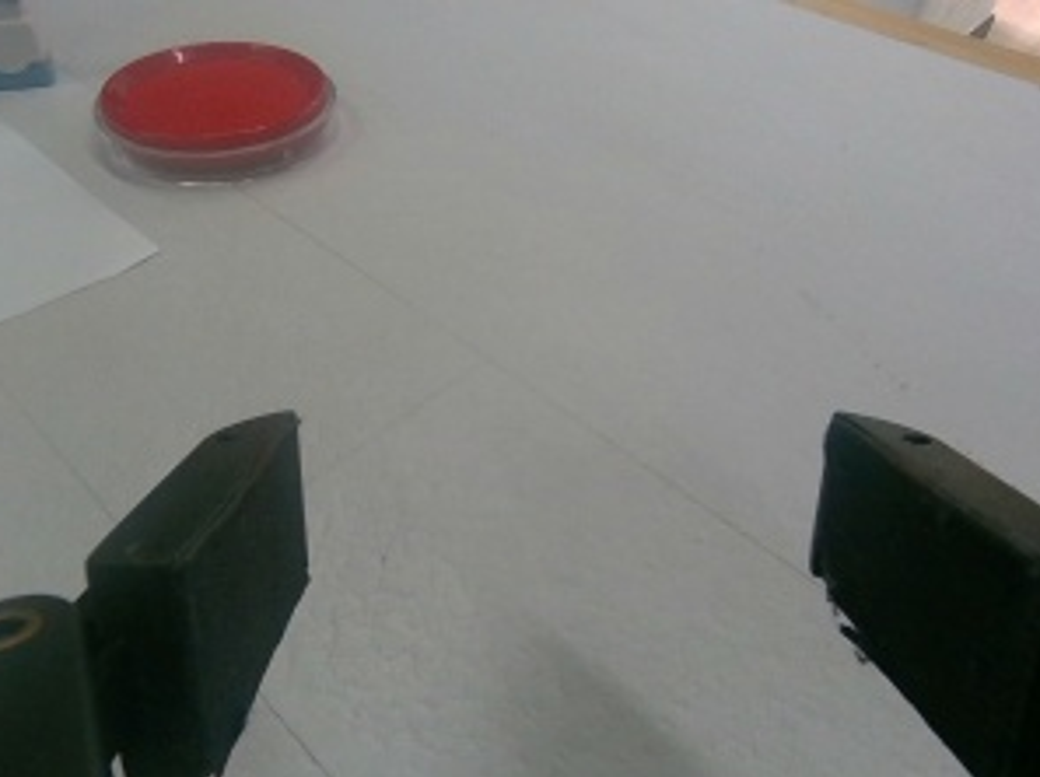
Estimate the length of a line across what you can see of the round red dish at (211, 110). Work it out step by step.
True size: about 7.4 cm
Edges: (99, 108), (327, 108)
Size in the image = 327 - 99 = 228 px
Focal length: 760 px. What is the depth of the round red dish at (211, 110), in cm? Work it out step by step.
Distance from the camera = focal length * true size / size in the image = 760 * 7.4 / 228 = 24.7 cm
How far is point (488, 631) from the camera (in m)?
0.14
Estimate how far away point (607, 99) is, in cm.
29.8
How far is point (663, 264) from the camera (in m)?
0.23
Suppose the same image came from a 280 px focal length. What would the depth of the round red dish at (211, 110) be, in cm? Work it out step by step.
Distance from the camera = focal length * true size / size in the image = 280 * 7.4 / 228 = 9.1 cm
